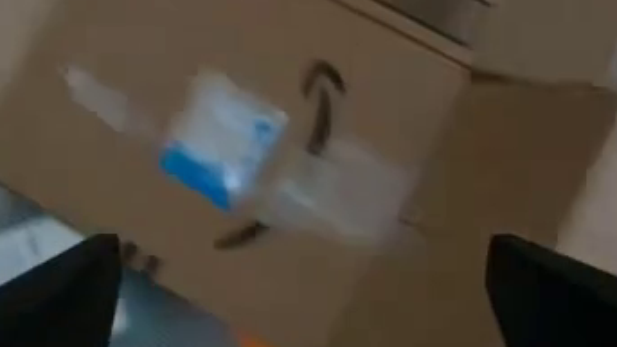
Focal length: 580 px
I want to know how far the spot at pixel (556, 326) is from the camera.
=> Its depth is about 0.085 m.
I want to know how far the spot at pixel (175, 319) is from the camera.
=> Its depth is about 0.372 m.
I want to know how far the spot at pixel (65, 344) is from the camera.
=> Its depth is about 0.072 m.
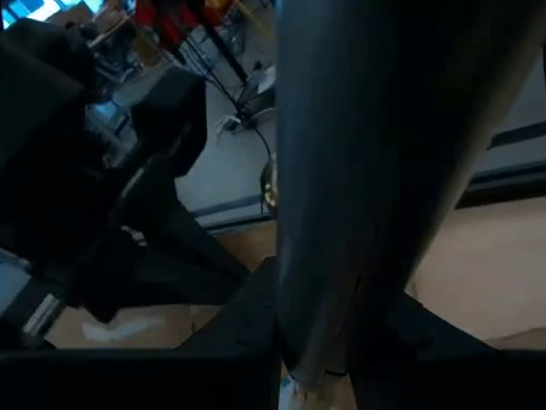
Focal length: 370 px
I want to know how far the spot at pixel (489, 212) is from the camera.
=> Its depth is about 0.306 m.
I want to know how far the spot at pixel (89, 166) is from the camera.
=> Its depth is about 0.185 m.
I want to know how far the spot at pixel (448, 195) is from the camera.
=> Its depth is about 0.046 m.
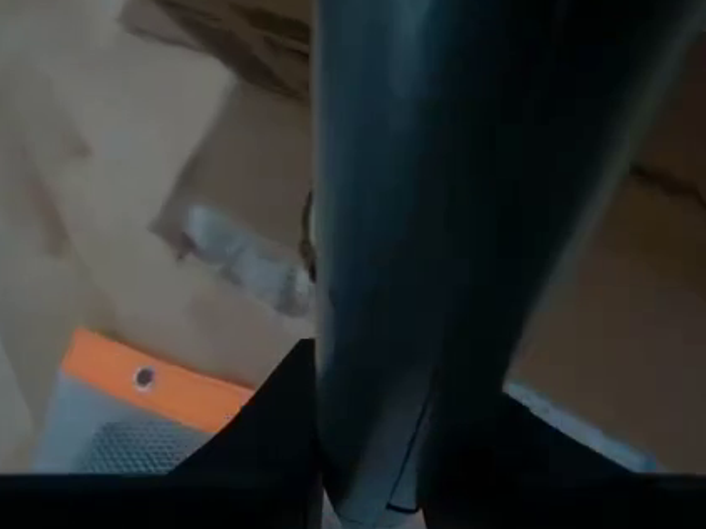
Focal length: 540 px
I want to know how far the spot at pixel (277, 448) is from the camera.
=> Its depth is about 0.063 m.
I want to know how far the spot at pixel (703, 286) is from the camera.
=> Its depth is about 0.218 m.
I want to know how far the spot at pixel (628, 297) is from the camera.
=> Its depth is about 0.226 m.
